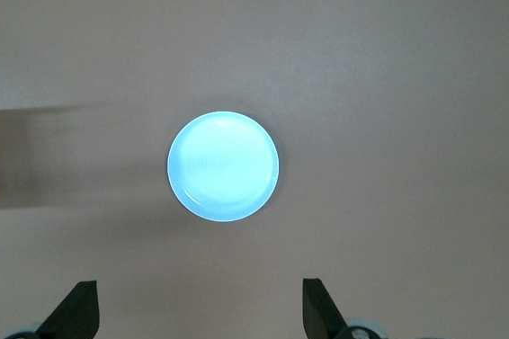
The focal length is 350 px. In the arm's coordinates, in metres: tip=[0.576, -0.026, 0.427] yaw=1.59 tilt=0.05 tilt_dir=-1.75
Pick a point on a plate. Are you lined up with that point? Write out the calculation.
Plate: at (222, 160)
Spot straight below the gripper: (226, 167)
Gap right in the image: about -0.007 m
Gap up in the image: about 0.012 m
Image right, in the arm's axes = (cos(yaw), sin(yaw)) = (cos(1.59), sin(1.59)) = (-0.019, 1.000)
Image up, in the arm's axes = (-sin(yaw), cos(yaw)) = (-1.000, -0.019)
Move = gap right * image right + gap up * image up = -0.007 * (-0.019, 1.000) + 0.012 * (-1.000, -0.019) = (-0.012, -0.007) m
Target = tip + move = (0.576, -0.026) + (-0.012, -0.007) = (0.564, -0.033) m
Length of the move = sqrt((-0.012)^2 + (-0.007)^2) = 0.014 m
Lined up (within 0.02 m)? 0.014 < 0.02, so yes
